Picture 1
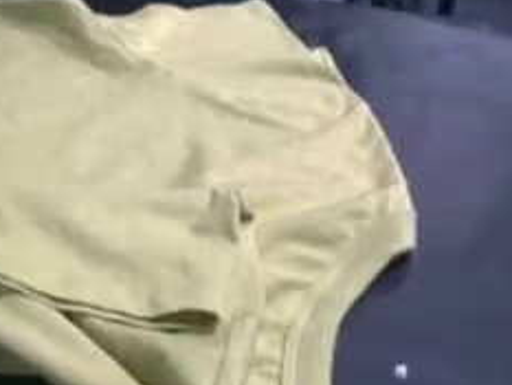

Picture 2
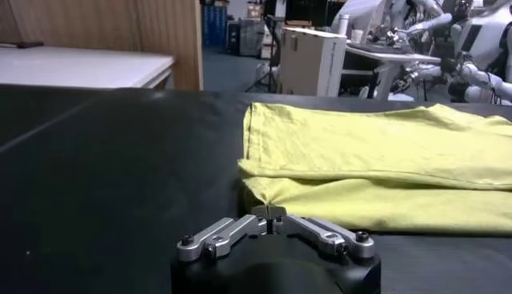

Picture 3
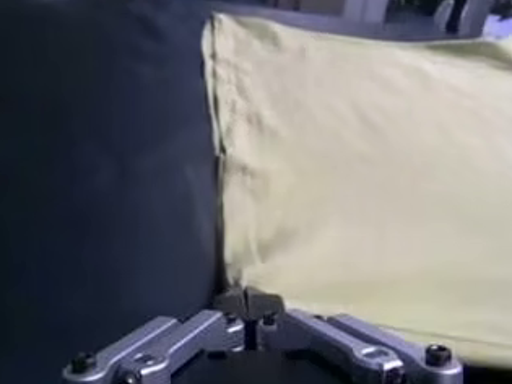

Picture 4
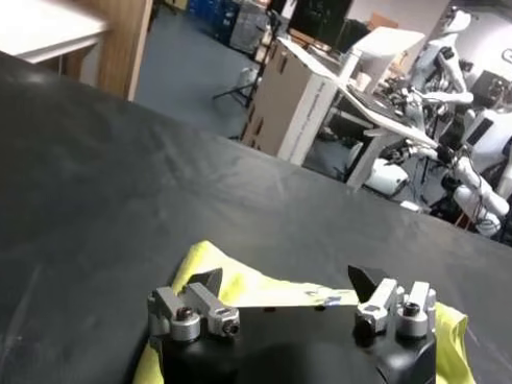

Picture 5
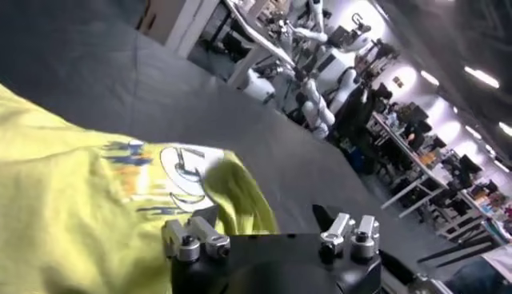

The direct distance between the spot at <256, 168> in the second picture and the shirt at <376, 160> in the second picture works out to seventeen centimetres.
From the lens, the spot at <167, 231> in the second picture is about twenty-two centimetres away.
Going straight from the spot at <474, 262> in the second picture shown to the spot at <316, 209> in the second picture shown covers thirteen centimetres.
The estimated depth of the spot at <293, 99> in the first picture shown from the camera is forty-five centimetres.
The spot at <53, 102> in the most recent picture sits forty centimetres from the camera.
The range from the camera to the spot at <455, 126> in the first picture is forty-five centimetres.
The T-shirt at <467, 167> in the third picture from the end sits forty-three centimetres from the camera.
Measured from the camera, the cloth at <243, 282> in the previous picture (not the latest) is thirty-three centimetres away.
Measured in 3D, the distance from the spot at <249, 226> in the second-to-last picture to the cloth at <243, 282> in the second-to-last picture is eleven centimetres.
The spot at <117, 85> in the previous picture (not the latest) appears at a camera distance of one hundred seven centimetres.
